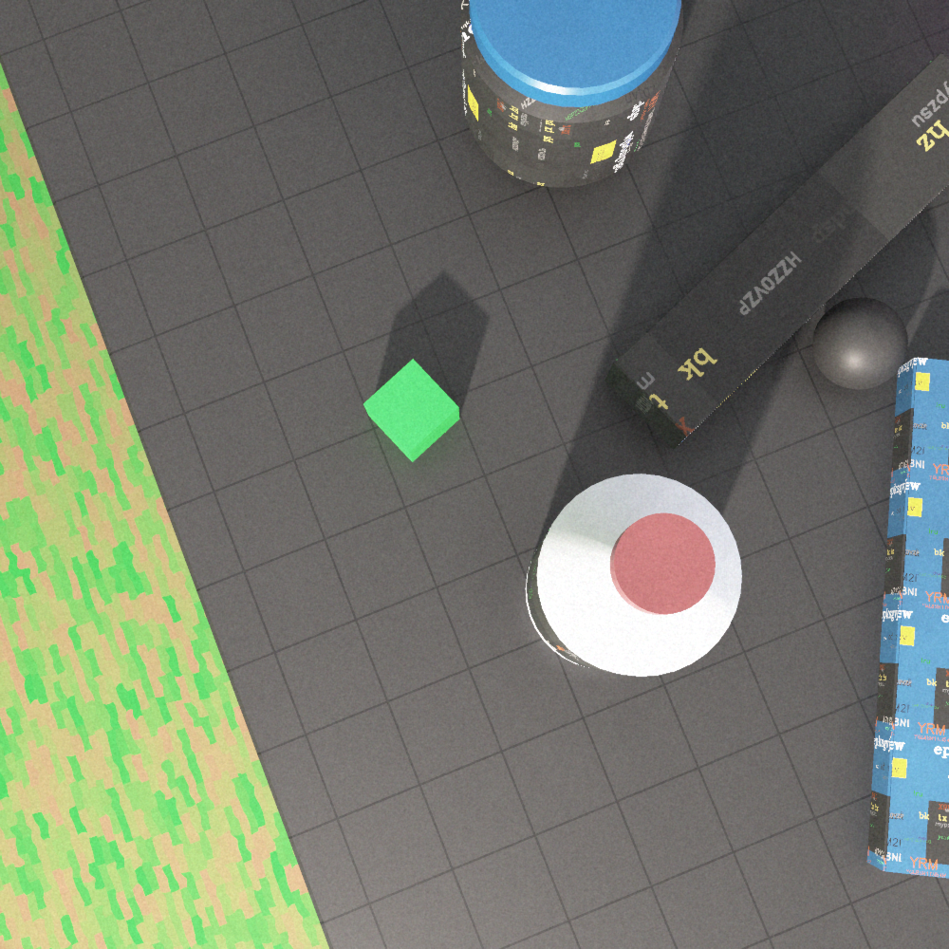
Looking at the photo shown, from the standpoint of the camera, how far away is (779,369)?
22.87 inches

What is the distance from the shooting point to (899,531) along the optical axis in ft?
1.821

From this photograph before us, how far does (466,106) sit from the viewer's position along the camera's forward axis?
57.6 cm

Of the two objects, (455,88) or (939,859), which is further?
(455,88)

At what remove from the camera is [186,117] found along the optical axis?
1.959ft

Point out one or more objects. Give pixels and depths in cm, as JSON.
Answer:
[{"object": "block", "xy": [412, 410], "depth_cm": 55.0}, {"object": "bottle", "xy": [635, 577], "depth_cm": 38.2}]

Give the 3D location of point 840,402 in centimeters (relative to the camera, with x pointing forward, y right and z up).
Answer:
(57.9, 16.4, 3.2)

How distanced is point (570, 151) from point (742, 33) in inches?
4.88

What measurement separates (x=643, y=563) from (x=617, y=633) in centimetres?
4.2

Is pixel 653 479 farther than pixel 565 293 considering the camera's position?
No

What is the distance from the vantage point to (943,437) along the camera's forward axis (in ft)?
1.816

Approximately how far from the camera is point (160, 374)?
0.581m

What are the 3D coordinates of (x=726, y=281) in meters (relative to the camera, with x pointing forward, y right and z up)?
(0.547, 0.106, 0.082)

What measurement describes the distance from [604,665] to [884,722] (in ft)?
0.585

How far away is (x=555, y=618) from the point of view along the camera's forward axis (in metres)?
0.434

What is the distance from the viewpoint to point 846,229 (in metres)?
0.550

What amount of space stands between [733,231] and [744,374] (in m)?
0.084

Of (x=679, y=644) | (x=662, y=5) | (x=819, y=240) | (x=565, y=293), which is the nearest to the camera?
(x=679, y=644)
